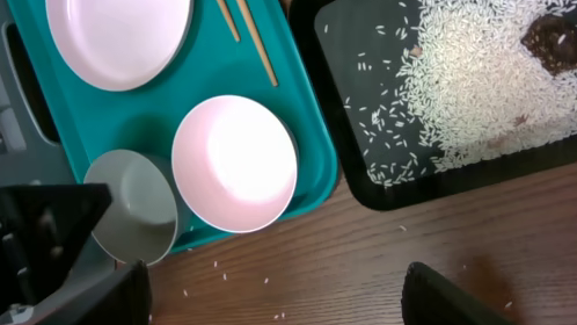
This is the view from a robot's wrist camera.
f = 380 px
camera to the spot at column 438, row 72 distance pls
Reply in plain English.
In camera coordinates, the spot at column 438, row 72 has a depth of 11.7 inches.
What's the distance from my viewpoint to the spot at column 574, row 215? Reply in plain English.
The distance from the camera to the spot at column 574, row 215 is 11.3 inches.
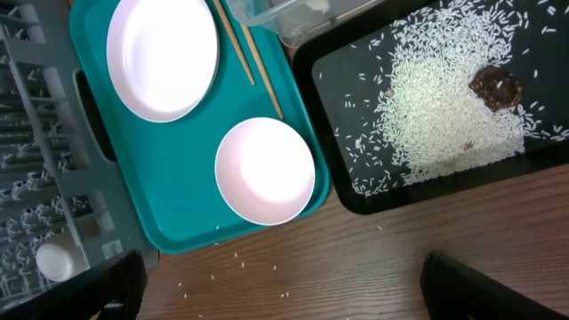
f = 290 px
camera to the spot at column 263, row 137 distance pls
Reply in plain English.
In camera coordinates, the spot at column 263, row 137 has a depth of 13.8 inches.
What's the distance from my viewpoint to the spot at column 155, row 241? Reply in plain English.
The distance from the camera to the spot at column 155, row 241 is 17.4 inches.
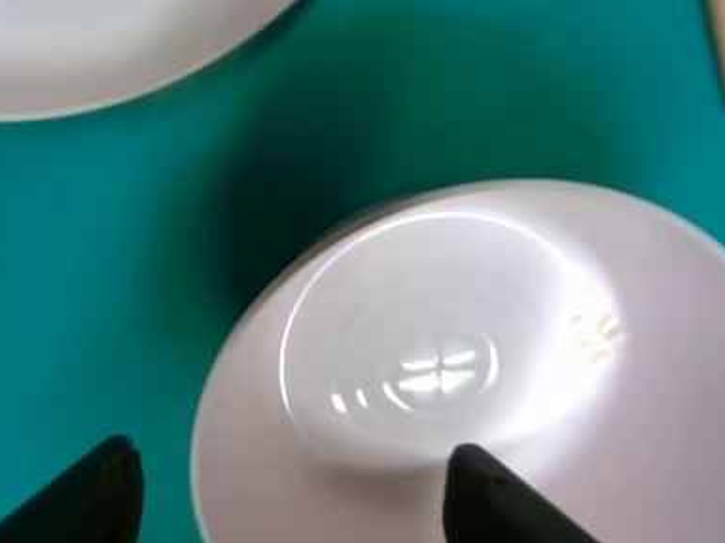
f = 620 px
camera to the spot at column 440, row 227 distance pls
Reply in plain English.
In camera coordinates, the spot at column 440, row 227 has a depth of 5.1 inches.
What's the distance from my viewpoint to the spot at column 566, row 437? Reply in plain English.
The distance from the camera to the spot at column 566, row 437 is 5.5 inches.
